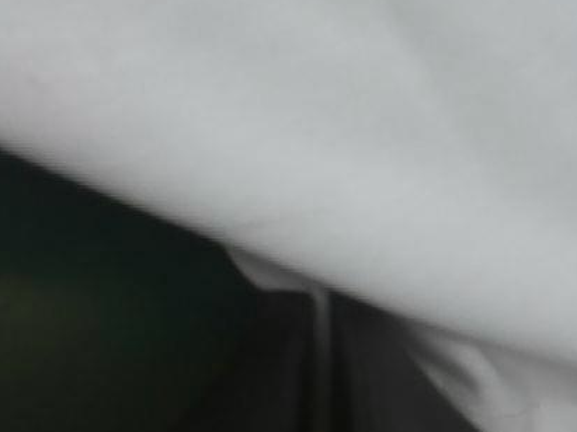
Please report the distance between the lens and the surface at [230, 229]. I need it in metres.
0.099 meters
Find the depth of the T-shirt at [437, 58]. I need it in metres.
0.101 meters
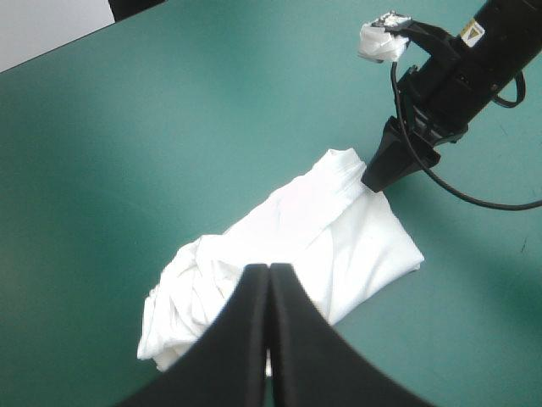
Please report the distance between the lens and the surface at [280, 147]. I need it in metres.
0.501 meters
Find the depth of the T-shirt at [338, 230]. I need it in metres.
0.451 meters
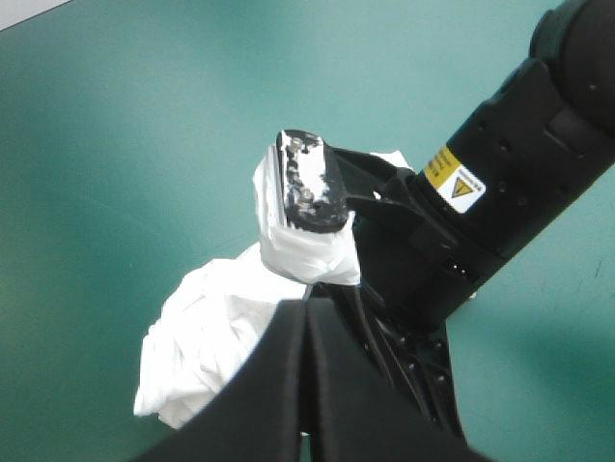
Please report the distance between the lens and the surface at [478, 187]. I need it in metres.
0.211 meters
Find the depth of the surface at [85, 89]. I need it in metres.
0.482 meters
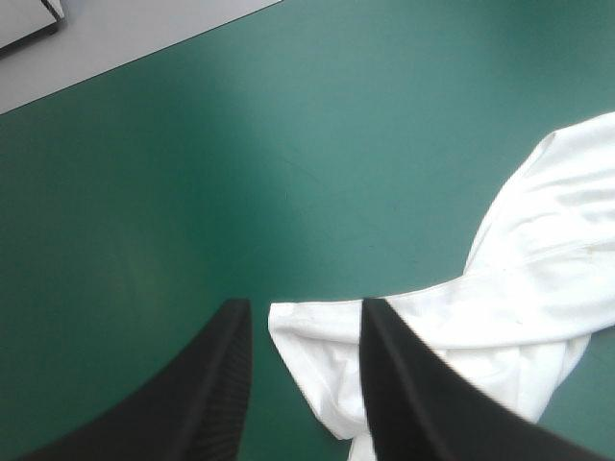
Please report the distance between the lens and the surface at [566, 275]. I need it in metres.
0.426 meters
Find the depth of the T-shirt at [500, 299]. I need it in metres.
0.426 meters
